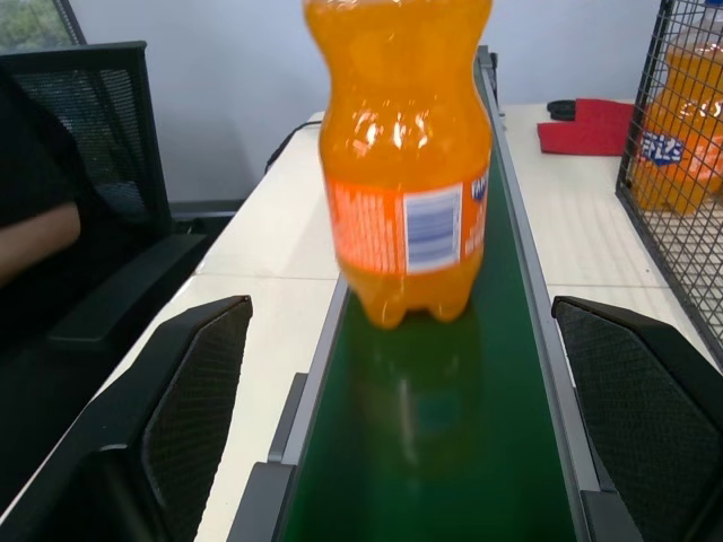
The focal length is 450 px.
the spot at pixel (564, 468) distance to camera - 121 mm
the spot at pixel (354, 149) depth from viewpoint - 135 mm
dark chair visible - YES
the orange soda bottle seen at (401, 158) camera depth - 132 mm
